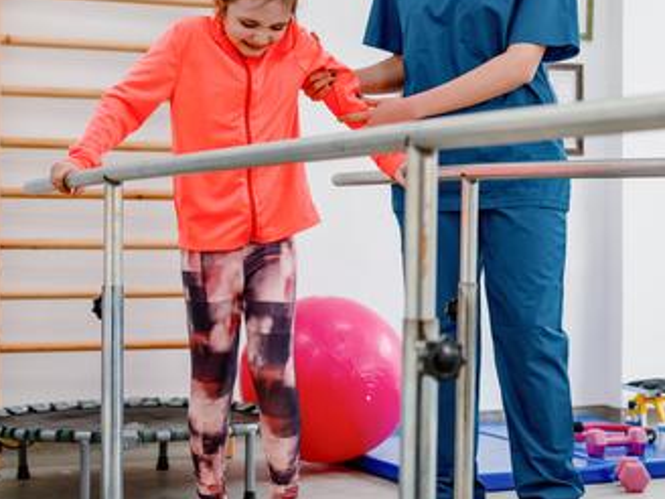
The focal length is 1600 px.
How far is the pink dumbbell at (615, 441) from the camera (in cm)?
482.4
